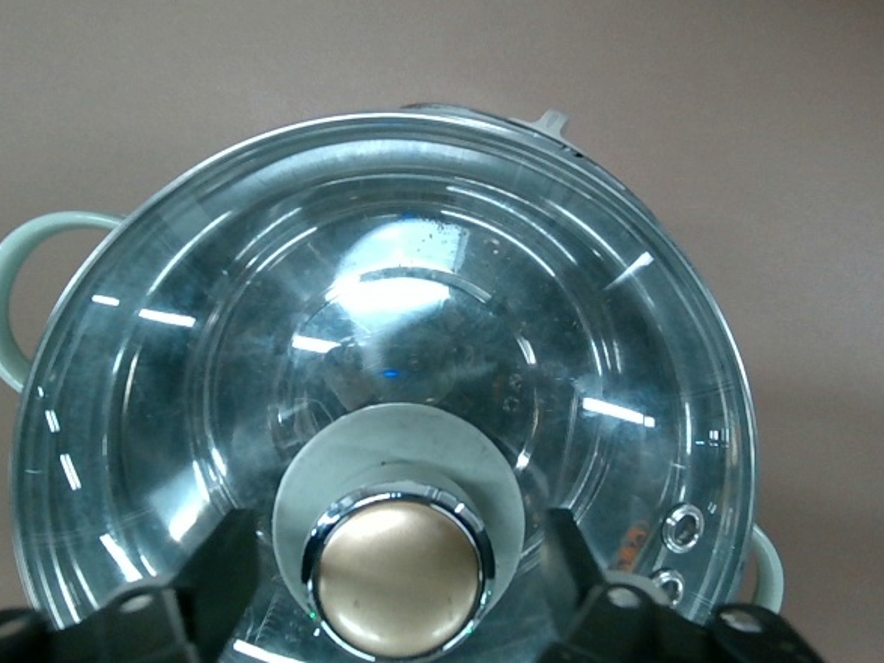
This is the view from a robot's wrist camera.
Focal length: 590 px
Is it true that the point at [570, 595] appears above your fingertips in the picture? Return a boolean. false
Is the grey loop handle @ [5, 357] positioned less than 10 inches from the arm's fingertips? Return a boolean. true
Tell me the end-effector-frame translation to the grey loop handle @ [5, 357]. left 5.6 inches, up 1.6 inches and forward 1.7 inches
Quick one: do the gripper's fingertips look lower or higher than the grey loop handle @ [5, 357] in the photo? lower
